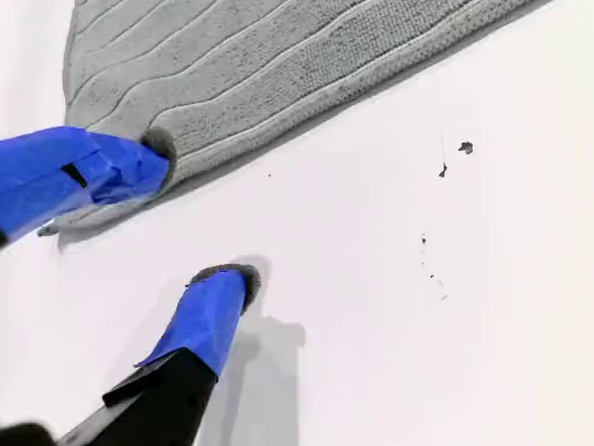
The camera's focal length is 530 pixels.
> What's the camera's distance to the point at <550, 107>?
11.9 cm.
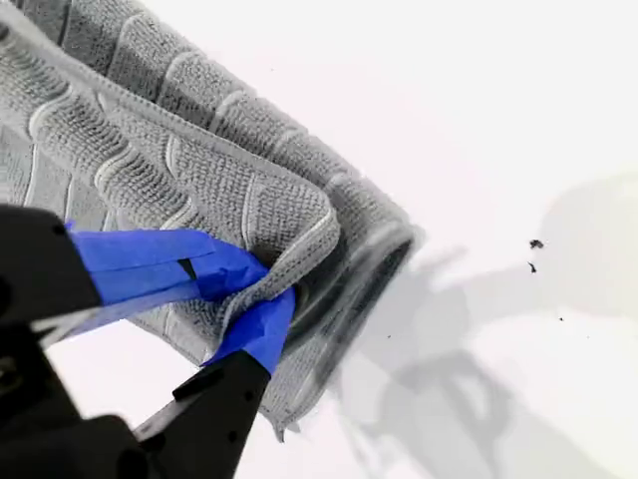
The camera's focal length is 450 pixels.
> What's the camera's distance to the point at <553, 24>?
12.6 cm.
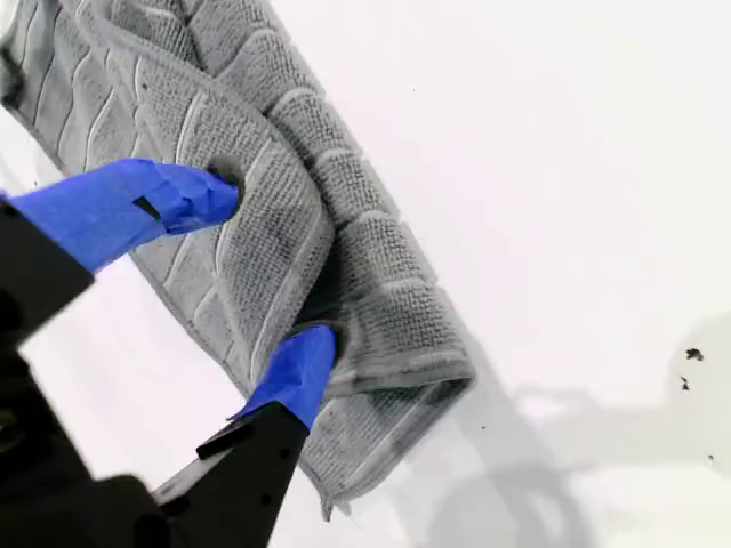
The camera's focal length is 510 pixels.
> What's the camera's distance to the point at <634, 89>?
13.0 cm.
